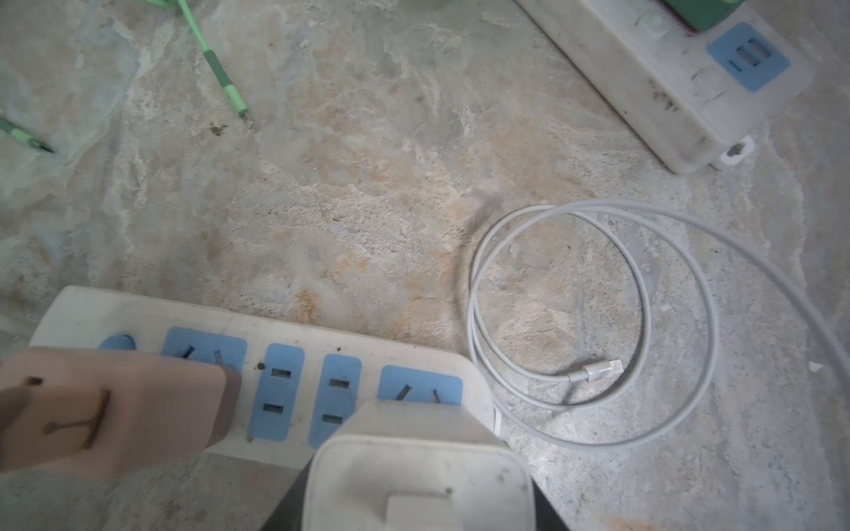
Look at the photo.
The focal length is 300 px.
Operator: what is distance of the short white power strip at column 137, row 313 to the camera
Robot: About 5.6 in.
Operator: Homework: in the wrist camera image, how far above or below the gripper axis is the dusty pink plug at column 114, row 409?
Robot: Up: 0.9 in.
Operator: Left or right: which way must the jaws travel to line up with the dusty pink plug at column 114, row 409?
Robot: Left.
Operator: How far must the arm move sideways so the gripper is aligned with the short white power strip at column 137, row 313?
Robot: Left: 5.2 in.
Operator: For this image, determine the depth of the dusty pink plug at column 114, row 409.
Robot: About 3.1 in.
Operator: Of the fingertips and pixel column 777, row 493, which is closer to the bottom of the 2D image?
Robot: Pixel column 777, row 493.
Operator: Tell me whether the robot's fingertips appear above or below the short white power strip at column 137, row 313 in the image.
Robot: Below.
